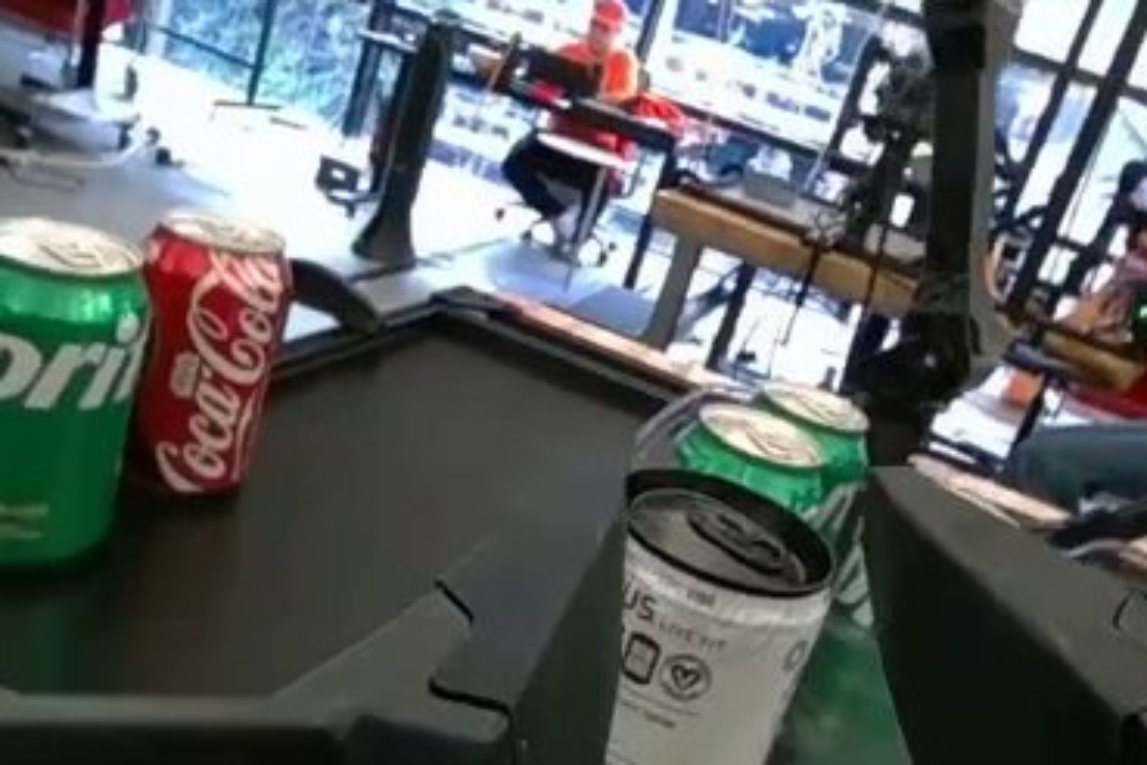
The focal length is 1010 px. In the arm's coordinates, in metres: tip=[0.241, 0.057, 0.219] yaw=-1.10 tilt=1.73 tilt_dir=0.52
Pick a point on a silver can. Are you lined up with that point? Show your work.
Silver can: at (694, 657)
Where the gripper would land, going straight down: below the image
Offset right in the image ≈ 0.019 m
Offset up in the image ≈ 0.099 m
Image right, in the arm's axes = (cos(yaw), sin(yaw)) = (cos(-1.10), sin(-1.10)) = (0.454, -0.891)
Image up, in the arm's axes = (-sin(yaw), cos(yaw)) = (0.891, 0.454)
Move = offset right × image right + offset up × image up = 0.019 × (0.454, -0.891) + 0.099 × (0.891, 0.454) = (0.097, 0.028) m
Target = tip + move = (0.241, 0.057) + (0.097, 0.028) = (0.338, 0.085) m
Distance to move = √(0.097² + 0.028²) = 0.101 m
Lined up (within 0.02 m)? 0.101 ≥ 0.02, so no
